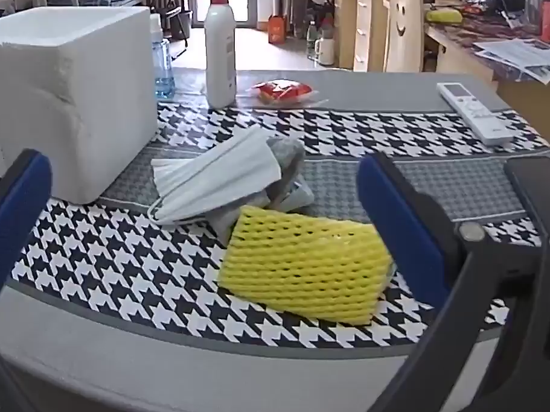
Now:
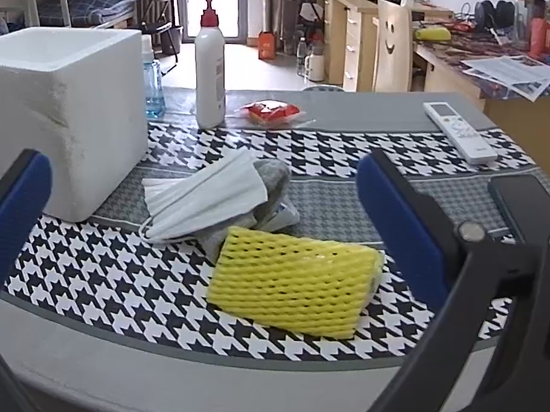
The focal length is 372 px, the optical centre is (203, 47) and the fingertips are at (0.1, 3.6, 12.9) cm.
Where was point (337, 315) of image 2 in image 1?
[354, 300]
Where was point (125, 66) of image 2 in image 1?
[133, 43]
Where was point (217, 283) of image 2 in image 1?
[228, 266]
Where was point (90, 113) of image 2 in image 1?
[97, 90]
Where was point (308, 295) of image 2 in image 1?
[324, 278]
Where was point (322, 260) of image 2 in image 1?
[338, 241]
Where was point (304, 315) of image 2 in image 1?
[320, 300]
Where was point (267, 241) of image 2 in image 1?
[281, 221]
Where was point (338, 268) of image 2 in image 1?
[356, 249]
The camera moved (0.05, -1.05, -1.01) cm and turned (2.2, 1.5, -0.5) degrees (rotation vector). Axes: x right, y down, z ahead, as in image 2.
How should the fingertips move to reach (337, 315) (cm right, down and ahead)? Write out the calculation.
In image 1: (354, 300)
Lens distortion: too large to triangulate
Depth by eye ≈ 18.4 cm
Right of the camera ≈ 8.8 cm
Down from the camera ≈ 17.6 cm
Offset = (right, down, depth) - fingertips = (8.8, 17.6, 18.4) - (0.1, 3.6, 12.9) = (8.7, 14.0, 5.5) cm
Is that point where the fingertips would close? no
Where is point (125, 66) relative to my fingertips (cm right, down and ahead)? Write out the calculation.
In image 1: (133, 43)
Lens distortion: small
Corrected for the turn = (133, 43) rotated by (-2.2, -1.5, 0.5) degrees = (123, 57)
Disparity in y = 57 - 66 = -9 px, too small to triangulate
Depth by eye ≈ 38.4 cm
Right of the camera ≈ -8.2 cm
Down from the camera ≈ 2.0 cm
Offset = (right, down, depth) - fingertips = (-8.2, 2.0, 38.4) - (0.1, 3.6, 12.9) = (-8.3, -1.6, 25.5) cm
Is that point where the fingertips would close? no
